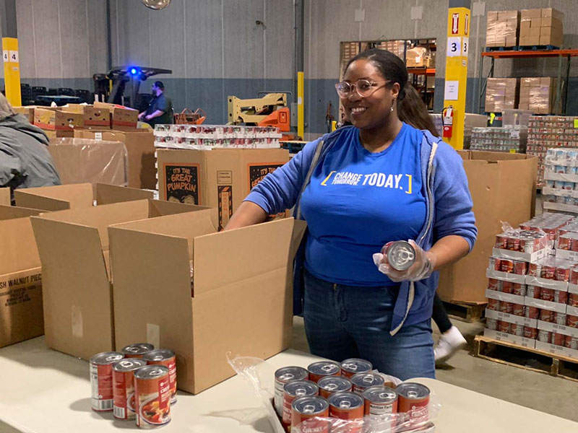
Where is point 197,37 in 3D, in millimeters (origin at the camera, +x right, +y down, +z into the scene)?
(-2330, -4577, 15250)

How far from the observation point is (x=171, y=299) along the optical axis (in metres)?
1.43

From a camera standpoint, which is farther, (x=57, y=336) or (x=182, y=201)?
(x=182, y=201)

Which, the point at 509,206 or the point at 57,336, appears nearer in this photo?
the point at 57,336

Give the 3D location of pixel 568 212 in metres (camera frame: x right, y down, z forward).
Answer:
(2.31, -0.03, 4.94)

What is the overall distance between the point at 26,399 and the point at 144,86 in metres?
15.9

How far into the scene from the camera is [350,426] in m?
1.16

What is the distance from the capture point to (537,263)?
373cm

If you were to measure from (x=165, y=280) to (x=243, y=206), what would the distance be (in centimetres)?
64

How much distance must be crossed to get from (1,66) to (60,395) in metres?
16.5

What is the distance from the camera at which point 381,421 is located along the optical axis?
120 cm

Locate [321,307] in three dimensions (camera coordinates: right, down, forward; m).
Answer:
(0.10, 0.29, 1.90)

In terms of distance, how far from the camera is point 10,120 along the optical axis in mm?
2939

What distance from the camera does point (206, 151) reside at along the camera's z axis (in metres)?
3.96

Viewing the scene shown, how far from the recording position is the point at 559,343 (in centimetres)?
365

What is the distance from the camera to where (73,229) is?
1.59m

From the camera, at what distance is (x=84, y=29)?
16.5 metres

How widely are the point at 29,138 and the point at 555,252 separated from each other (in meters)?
3.25

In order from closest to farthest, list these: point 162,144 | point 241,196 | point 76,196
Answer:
point 76,196 → point 241,196 → point 162,144

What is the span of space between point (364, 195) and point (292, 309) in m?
0.40

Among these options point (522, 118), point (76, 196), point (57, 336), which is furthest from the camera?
point (522, 118)

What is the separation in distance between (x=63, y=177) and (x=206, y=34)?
11.8m

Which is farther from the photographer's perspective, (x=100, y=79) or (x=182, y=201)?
(x=100, y=79)
